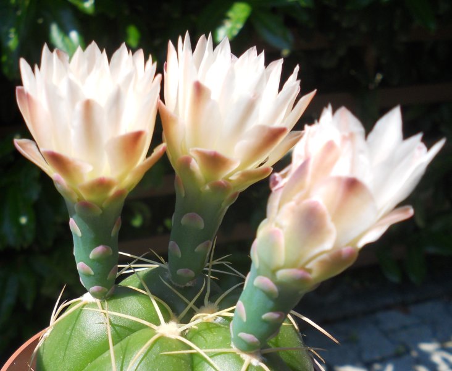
At what distance from the camera does the pink-tipped petal at pixel column 347, row 206 appear?
=> 20.5 cm
distance the blooming flower at pixel column 339, row 193 and the pink-tipped petal at pixel column 347, row 206
=> 0.5 cm
Quick one: the green cactus body at pixel column 160, row 336 nearer the lens than the blooming flower at pixel column 339, row 193? Yes or no?
=> No
Depth estimate for the flower petal at pixel column 89, row 133, please.
=> 22.9 cm
